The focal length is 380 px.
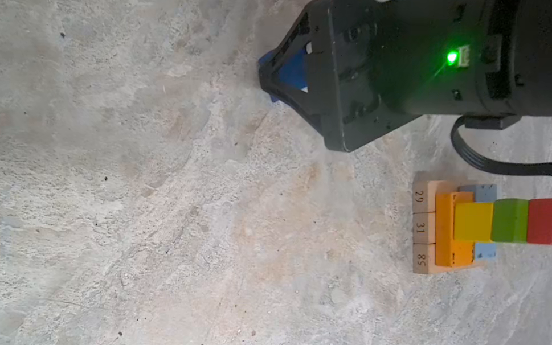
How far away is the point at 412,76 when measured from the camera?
0.21m

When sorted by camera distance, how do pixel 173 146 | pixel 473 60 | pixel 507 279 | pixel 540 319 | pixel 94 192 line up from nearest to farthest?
pixel 473 60, pixel 94 192, pixel 173 146, pixel 507 279, pixel 540 319

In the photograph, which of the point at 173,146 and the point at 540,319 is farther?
the point at 540,319

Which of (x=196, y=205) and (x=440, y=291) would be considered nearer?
(x=196, y=205)

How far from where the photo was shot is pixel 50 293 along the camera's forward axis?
0.19 m

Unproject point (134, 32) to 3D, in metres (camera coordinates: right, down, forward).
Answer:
(-0.090, -0.080, 0.244)

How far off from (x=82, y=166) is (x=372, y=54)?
6.60 inches

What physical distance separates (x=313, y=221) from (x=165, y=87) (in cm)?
14.5

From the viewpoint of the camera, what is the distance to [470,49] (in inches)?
7.64

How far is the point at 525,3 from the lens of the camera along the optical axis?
181 mm

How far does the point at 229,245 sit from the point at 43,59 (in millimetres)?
158

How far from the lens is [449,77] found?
0.663 feet

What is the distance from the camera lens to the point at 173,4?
262 mm

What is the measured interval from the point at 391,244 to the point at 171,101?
0.724 feet

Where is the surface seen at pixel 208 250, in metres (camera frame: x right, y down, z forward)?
(-0.047, 0.050, 0.254)

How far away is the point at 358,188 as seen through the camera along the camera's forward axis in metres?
0.34

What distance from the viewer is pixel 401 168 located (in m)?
0.37

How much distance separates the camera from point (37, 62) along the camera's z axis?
0.21 m

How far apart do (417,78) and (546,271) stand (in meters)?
0.38

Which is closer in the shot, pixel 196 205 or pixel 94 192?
pixel 94 192

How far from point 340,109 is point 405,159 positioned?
174mm

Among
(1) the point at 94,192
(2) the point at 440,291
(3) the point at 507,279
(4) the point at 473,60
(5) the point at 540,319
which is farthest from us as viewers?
(5) the point at 540,319

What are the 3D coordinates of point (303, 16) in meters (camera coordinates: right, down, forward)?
(0.011, -0.077, 0.239)
